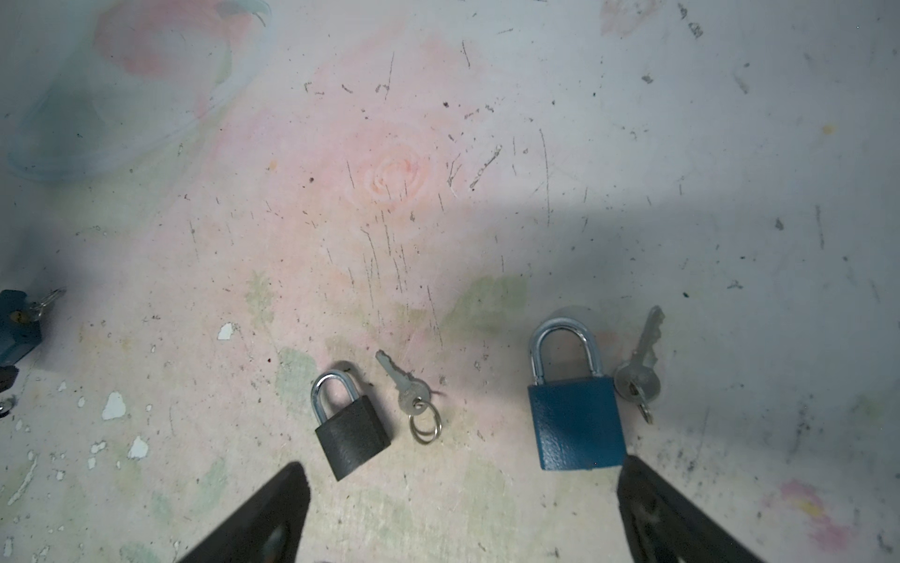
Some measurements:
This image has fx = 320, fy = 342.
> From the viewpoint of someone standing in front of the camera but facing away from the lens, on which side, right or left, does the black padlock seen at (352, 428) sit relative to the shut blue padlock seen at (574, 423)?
left
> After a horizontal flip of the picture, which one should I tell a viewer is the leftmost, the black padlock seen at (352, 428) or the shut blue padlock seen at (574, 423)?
the shut blue padlock
